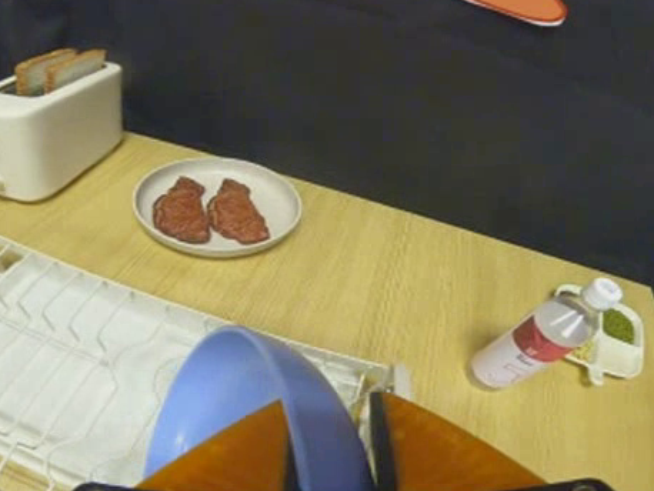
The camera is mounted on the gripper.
Q1. Sweeping your gaze from the left side of the picture, which of the white toaster or the small bottle @ (551, 333) would you notice later?
A1. the small bottle

Q2. To tow the plate @ (209, 169) further from the centre of the photo, which side of it should the rope be tied to, left or right?
A2. left

Q3. To centre the white toaster in the shot, which way should the camera pan, left or right?
A3. left

